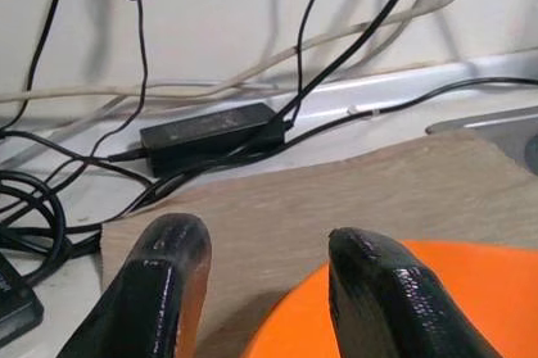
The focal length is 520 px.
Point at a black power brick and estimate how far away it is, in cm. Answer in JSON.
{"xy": [179, 145], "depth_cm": 47.7}
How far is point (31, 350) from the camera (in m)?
0.310
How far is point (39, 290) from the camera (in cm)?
35.9
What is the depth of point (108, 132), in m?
0.508
